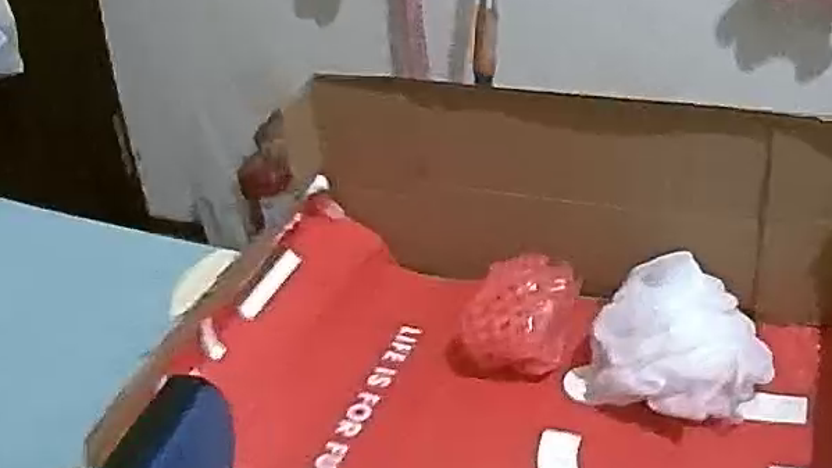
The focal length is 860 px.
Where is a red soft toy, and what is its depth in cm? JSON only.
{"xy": [522, 322], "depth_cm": 44.5}
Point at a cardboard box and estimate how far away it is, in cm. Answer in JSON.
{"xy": [793, 210], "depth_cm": 46.4}
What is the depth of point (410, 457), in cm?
41.3
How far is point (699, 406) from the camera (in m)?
0.407
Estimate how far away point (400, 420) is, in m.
0.439
